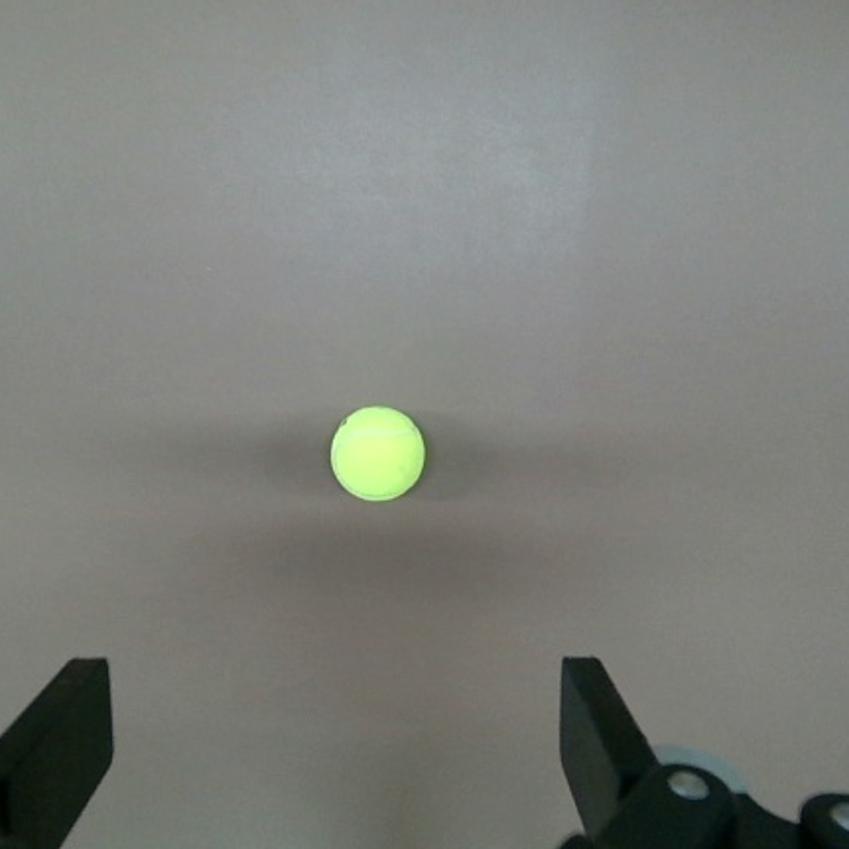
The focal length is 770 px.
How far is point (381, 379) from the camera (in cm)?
55.9
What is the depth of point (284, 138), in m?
0.533
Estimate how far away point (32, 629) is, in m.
0.601
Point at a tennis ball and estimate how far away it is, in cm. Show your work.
Location: (377, 444)
Edges: (378, 406), (378, 501)
Span in the image = 501 − 406 = 95 px
Actual span ≈ 5.7 cm
Distance from the camera = focal length × actual span / span in the image = 770 × 5.7 / 95 = 46.2 cm
